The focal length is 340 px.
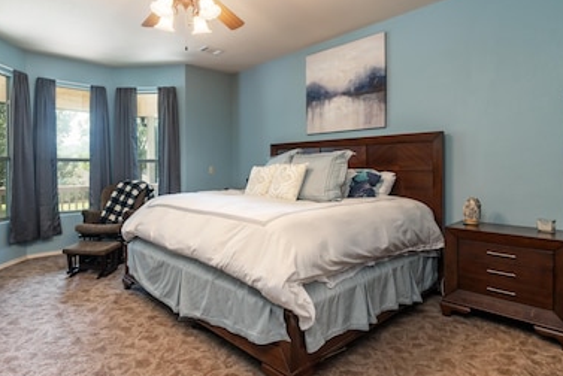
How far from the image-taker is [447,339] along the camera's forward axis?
8.37 ft

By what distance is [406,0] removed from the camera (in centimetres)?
323

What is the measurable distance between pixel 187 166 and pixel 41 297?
8.40 ft

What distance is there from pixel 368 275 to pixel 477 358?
738 mm

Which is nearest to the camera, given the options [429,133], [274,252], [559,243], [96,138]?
[274,252]

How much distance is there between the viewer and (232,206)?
8.00 ft

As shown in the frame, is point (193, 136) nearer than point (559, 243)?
No

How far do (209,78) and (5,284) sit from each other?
3.73m

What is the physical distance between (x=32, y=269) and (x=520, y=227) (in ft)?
15.5

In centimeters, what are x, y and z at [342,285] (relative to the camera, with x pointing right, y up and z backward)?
(33, -58, -218)

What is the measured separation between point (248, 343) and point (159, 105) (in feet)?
12.3

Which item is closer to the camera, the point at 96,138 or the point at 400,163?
the point at 400,163

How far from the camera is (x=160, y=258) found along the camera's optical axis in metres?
2.64

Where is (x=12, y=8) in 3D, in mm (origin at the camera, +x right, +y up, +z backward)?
(-2486, 1661, -2650)

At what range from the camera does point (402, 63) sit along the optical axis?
360cm

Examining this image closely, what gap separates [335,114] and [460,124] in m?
1.27

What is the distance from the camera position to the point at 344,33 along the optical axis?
394 cm

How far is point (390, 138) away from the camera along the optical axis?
3605 millimetres

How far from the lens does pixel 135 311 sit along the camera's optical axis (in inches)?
105

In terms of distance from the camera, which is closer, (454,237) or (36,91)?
(454,237)

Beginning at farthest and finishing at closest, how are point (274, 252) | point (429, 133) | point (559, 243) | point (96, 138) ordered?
point (96, 138), point (429, 133), point (559, 243), point (274, 252)

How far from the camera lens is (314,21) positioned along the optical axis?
11.5 feet

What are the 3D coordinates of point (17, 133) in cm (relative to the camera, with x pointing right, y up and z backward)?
(-320, 65, -356)
